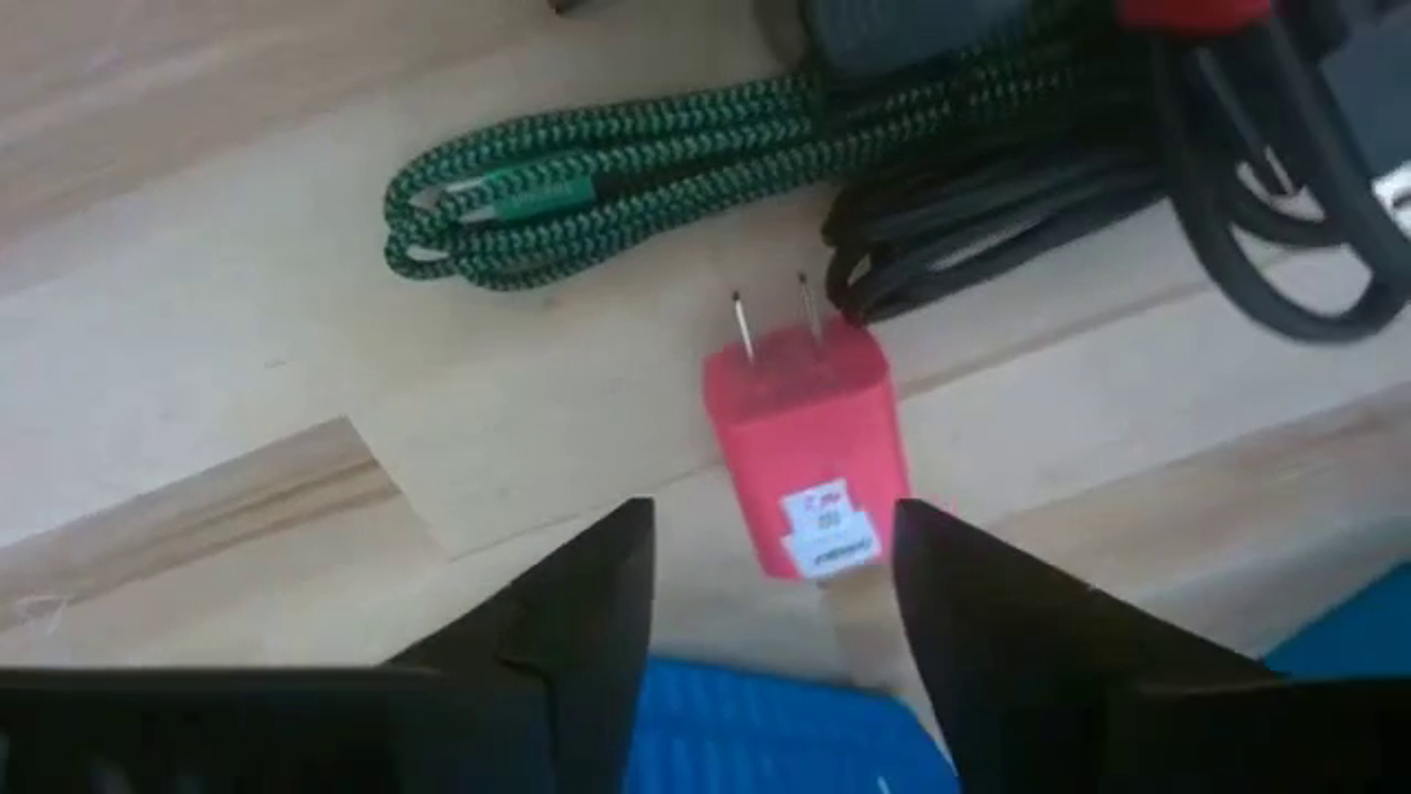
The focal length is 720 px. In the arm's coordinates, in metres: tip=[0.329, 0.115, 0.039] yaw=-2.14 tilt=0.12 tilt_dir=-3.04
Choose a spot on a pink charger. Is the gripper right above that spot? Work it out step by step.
Pink charger: at (801, 395)
Where the gripper would land: (759, 458)
Gap right in the image ~ 0.008 m
Gap up in the image ~ 0.010 m
Image right, in the arm's axes = (cos(yaw), sin(yaw)) = (cos(-2.14), sin(-2.14)) = (-0.539, -0.842)
Image up, in the arm's axes = (-sin(yaw), cos(yaw)) = (0.842, -0.539)
Move = gap right * image right + gap up * image up = 0.008 * (-0.539, -0.842) + 0.010 * (0.842, -0.539) = (0.004, -0.012) m
New position = tip + move = (0.329, 0.115) + (0.004, -0.012) = (0.333, 0.103) m
Length of the move = sqrt(0.004**2 + (-0.012)**2) = 0.013 m
Lined up (within 0.02 m)? 0.013 < 0.02, so yes
